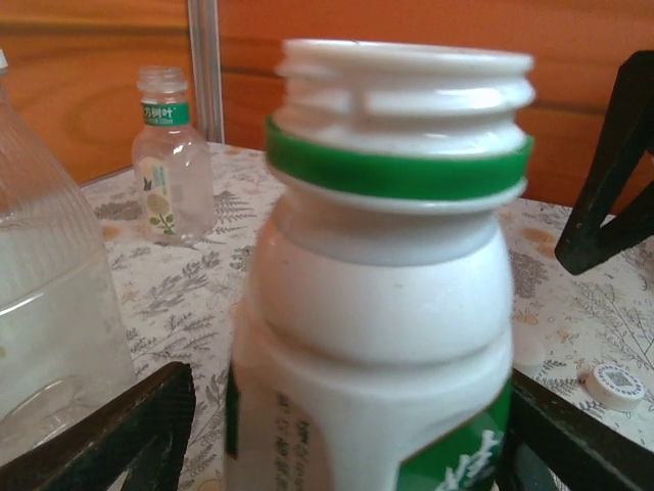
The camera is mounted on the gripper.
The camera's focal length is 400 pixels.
[request] Suppose the bottle at (171, 155) and the white cap at (611, 386) switched positions. On which side of the bottle at (171, 155) would the white cap at (611, 386) then be, left or right?
[reply] left
[request] In the camera's view, which way would the white cap at (611, 386) need to slide to line up with the bottle at (171, 155): left or right?
[reply] left
